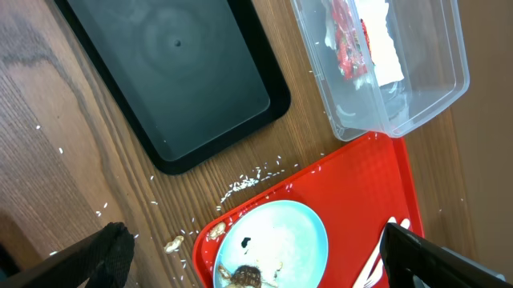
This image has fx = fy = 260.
the black tray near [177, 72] depth (from camera):
31.6 cm
shift to point the jaws at the black tray:
left: 9.6 cm, up: 1.2 cm
